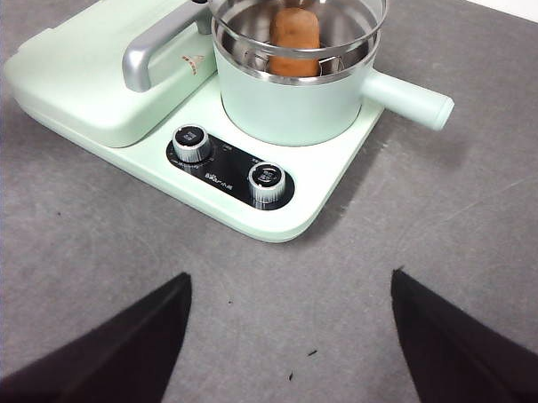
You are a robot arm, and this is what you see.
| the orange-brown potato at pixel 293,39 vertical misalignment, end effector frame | 6.7 cm up |
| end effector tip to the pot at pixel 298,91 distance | 24.7 cm |
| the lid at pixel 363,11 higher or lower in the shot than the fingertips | higher |
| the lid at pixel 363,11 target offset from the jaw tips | 7.0 cm right, then 9.1 cm up, then 31.9 cm forward |
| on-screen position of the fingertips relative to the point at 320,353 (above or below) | above |
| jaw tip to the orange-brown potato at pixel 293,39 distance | 29.3 cm |
